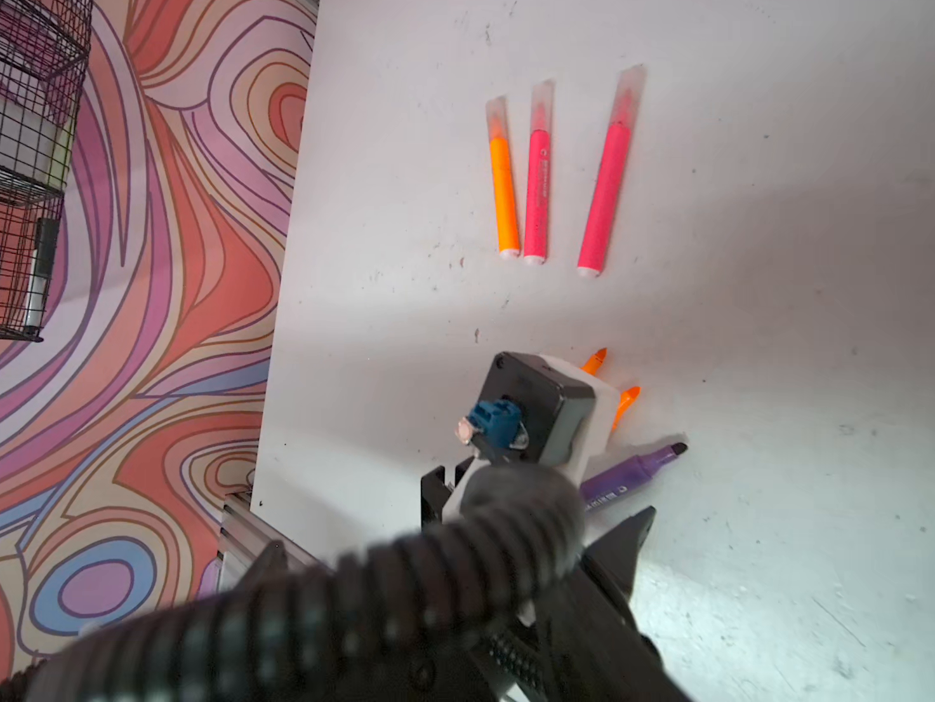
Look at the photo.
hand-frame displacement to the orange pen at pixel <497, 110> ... 7.7 cm right; 7.5 cm up; 35.1 cm forward
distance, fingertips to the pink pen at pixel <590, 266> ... 25.2 cm
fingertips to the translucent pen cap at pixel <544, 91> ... 10.9 cm right; 8.8 cm up; 32.8 cm forward
